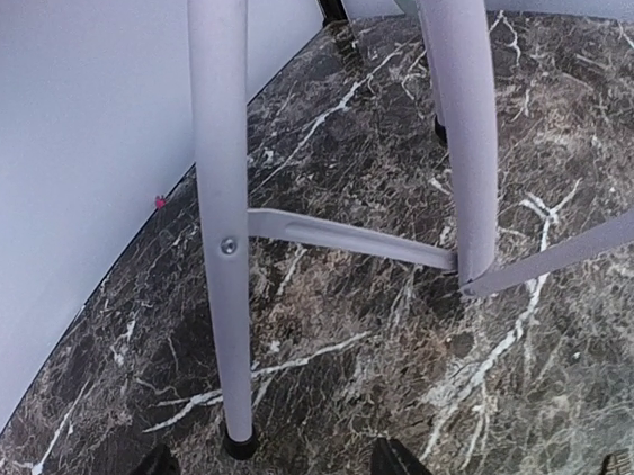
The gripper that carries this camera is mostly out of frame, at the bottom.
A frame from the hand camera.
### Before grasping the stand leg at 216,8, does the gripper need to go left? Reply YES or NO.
YES

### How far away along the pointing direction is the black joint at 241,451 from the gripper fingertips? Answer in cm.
8.1 cm

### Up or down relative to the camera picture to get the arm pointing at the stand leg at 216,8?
up

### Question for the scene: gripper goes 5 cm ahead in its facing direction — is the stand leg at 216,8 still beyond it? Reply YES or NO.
NO

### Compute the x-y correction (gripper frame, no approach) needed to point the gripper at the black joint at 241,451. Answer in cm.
left: 1.9 cm, down: 10.2 cm

